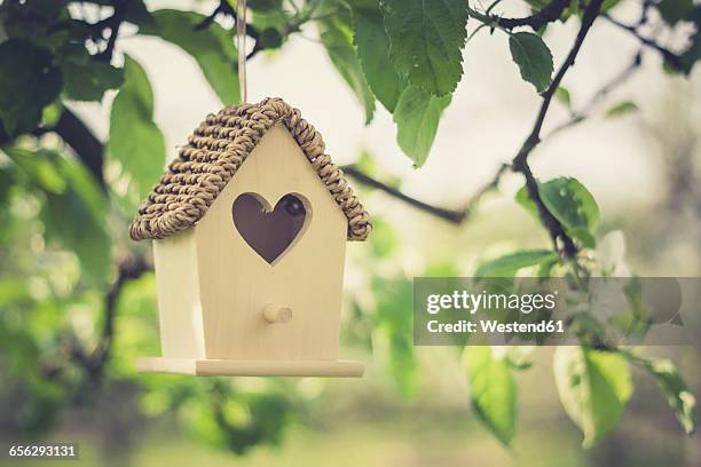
What's the camera's distance to the birdhouse at <251, 247>? Answer: About 98.5 cm from the camera.
Find the true width of the birdhouse at <251, 247>. Answer: roughly 15.3 cm
What's the z-distance of the birdhouse base platform at <251, 366> from the camera? Answer: Approximately 90.1 cm.
What's the real length of the birdhouse base platform at <251, 366>, longest dimension? Answer: Looks like 14.2 cm.
